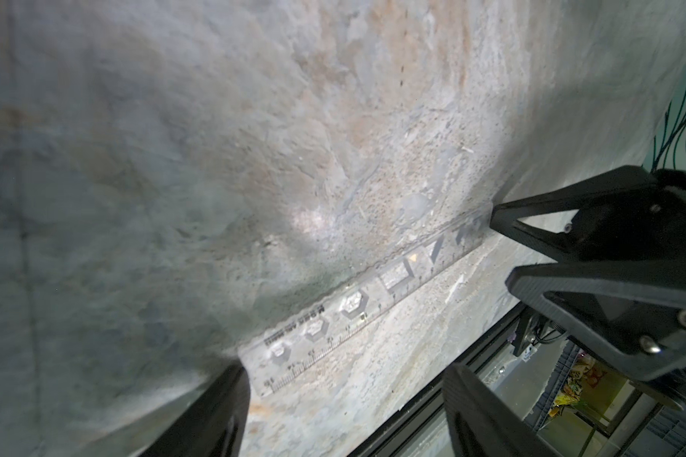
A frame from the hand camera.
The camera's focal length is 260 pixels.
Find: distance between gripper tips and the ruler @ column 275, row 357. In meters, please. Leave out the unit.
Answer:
0.031
